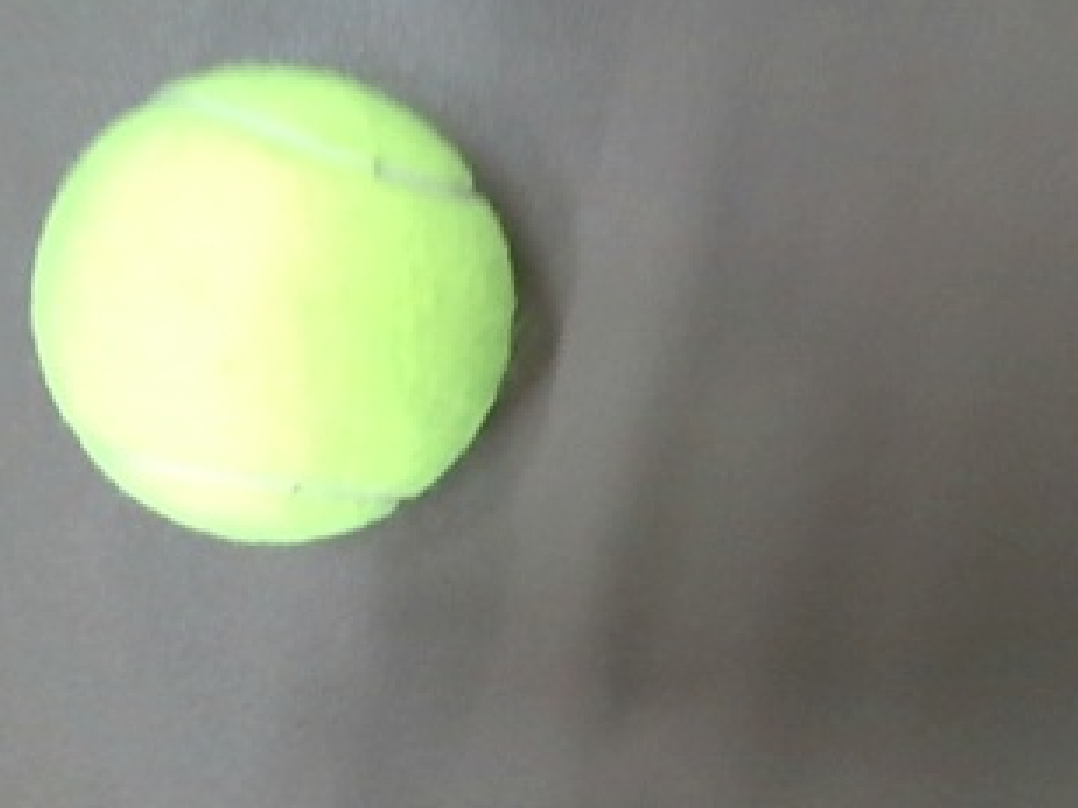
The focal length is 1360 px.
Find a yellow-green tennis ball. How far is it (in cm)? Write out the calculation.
Pixel: (271, 267)
Edges: (33, 304), (512, 304)
Size in pixels = 512 - 33 = 479 px
True size ≈ 6.7 cm
Depth = focal length · true size / size in pixels = 1360 · 6.7 / 479 = 19.0 cm
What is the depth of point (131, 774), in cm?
23.5
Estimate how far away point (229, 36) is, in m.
0.22
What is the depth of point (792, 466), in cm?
23.1
